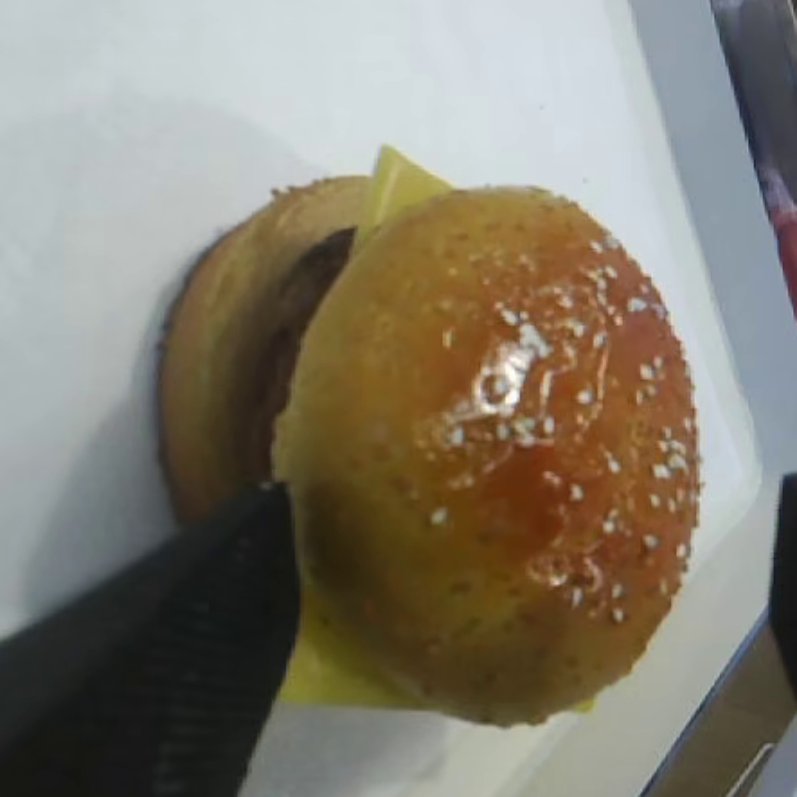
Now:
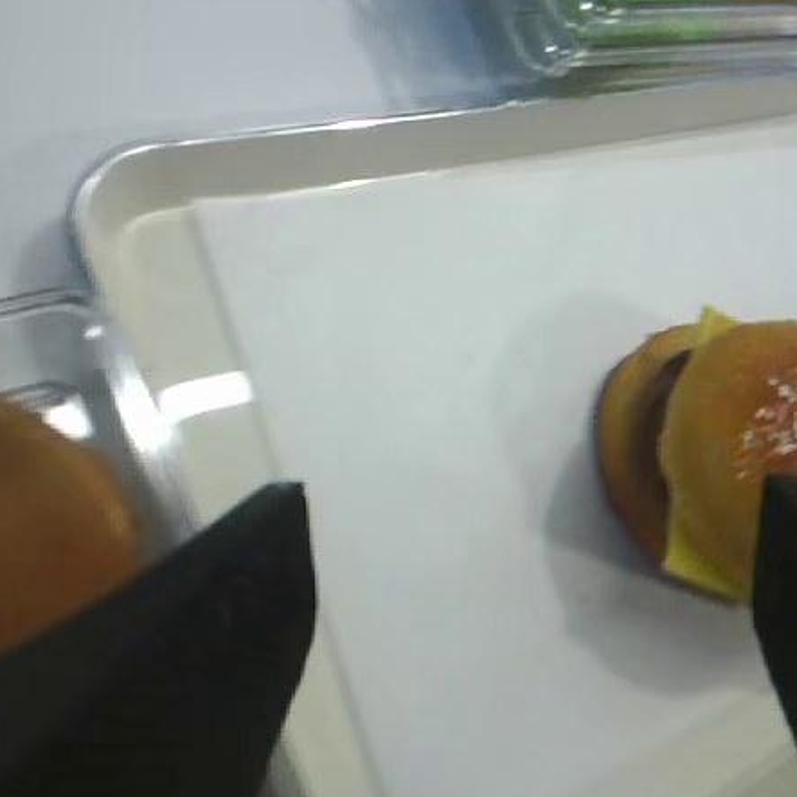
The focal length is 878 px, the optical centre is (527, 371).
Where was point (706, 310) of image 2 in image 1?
[386, 154]
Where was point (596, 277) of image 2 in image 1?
[171, 66]
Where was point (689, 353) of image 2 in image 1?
[351, 239]
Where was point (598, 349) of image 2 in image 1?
[172, 210]
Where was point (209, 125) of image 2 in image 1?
out of view
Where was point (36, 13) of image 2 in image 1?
out of view
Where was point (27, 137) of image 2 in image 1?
out of view
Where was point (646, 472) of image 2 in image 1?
[257, 465]
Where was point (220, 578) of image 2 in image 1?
on the gripper
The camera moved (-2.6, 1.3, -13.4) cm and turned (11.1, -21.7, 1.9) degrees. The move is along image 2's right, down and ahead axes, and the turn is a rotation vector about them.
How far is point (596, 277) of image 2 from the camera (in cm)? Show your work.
Match in image 1: (171, 66)
Lens distortion: small
Corrected for the turn = (171, 66) rotated by (-11.1, 21.7, -1.9) degrees = (523, 269)
Parallax in x = 523 − 596 = -73 px
Pixels from centre = 523 − 527 = -4 px
Depth = (focal length × move right − pixels from centre × move ahead) / parallax = (878 × (-2.6) − (-4) × (-13.4)) / (-73) = (-2282.8 − 53.6) / (-73) = -2336.4 / (-73) = 32.0 cm
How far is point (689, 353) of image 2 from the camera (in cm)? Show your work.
Match in image 1: (351, 239)
Lens distortion: small
Corrected for the turn = (351, 239) rotated by (-11.1, 21.7, -1.9) degrees = (687, 413)
Parallax in y = 413 − 353 = 60 px
Pixels from centre = 413 − 371 = 42 px
Depth = (focal length × move down − pixels from centre × move ahead) / parallax = (878 × 1.3 − 42 × (-13.4)) / 60 = (1141.4 − (-562.8)) / 60 = 1704.2 / 60 = 28.4 cm
